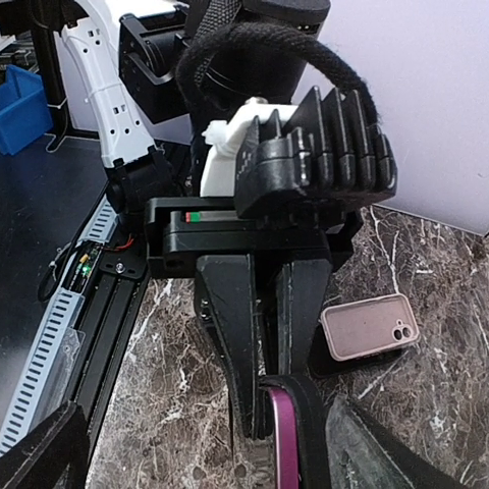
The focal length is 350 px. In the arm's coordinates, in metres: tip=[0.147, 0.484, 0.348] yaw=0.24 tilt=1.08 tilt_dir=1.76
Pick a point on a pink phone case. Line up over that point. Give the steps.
Pink phone case: at (370, 326)
Going straight down, the gripper lands at: (184, 455)
Error right in the image ≈ 0.253 m
Error up in the image ≈ 0.156 m
Image right, in the arm's axes = (cos(yaw), sin(yaw)) = (cos(0.24), sin(0.24)) = (0.971, 0.238)
Image up, in the arm's axes = (-sin(yaw), cos(yaw)) = (-0.238, 0.971)
Move = error right · image right + error up · image up = 0.253 · (0.971, 0.238) + 0.156 · (-0.238, 0.971) = (0.209, 0.212) m
Goal = tip + move = (0.147, 0.484) + (0.209, 0.212) = (0.356, 0.696) m
Distance to move = √(0.209² + 0.212²) = 0.298 m
Lined up before moving (within 0.02 m)? 0.298 ≥ 0.02, so no
